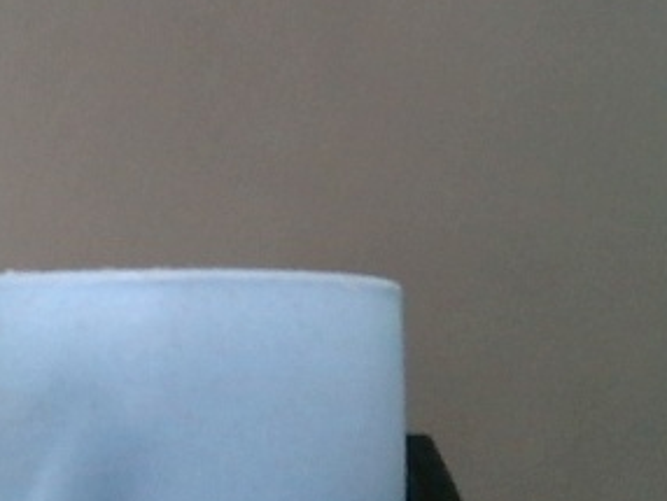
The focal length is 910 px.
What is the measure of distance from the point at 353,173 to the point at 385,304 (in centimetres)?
38.8

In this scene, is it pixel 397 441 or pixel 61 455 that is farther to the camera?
pixel 397 441

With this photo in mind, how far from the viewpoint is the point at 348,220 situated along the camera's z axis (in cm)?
51.7

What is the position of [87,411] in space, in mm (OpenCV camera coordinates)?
(-27, 18, 98)

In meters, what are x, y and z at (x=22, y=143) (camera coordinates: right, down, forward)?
(-0.169, -0.058, 0.470)

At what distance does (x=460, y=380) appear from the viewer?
0.560 m

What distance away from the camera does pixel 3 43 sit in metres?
0.452

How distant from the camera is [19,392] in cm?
10.0

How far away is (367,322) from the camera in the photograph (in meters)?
0.120

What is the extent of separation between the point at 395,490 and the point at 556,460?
489mm

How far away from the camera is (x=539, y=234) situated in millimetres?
541

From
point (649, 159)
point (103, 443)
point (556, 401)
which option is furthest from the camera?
point (556, 401)

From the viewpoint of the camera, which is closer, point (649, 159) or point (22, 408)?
point (22, 408)

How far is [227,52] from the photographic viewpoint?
475mm

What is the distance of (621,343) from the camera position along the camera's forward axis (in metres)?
0.572

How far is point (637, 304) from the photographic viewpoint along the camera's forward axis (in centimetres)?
56.5

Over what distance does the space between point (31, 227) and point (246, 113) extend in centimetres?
13.5

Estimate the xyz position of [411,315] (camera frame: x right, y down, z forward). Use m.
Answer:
(0.044, 0.037, 0.542)

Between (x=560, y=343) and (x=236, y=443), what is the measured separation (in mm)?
485

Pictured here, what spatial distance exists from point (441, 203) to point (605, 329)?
0.425 ft

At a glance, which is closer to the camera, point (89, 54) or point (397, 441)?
point (397, 441)

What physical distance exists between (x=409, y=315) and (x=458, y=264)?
0.135ft

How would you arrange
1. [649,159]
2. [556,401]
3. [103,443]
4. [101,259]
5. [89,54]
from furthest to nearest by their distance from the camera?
[556,401], [649,159], [101,259], [89,54], [103,443]
